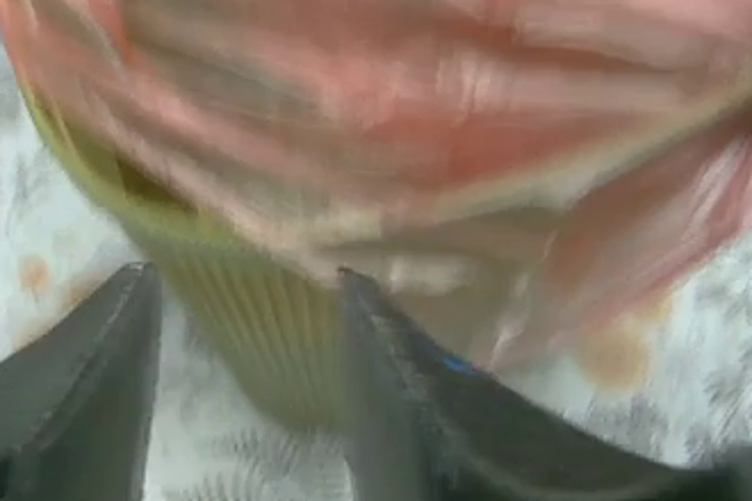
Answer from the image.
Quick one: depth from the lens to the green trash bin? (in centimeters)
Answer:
30.4 cm
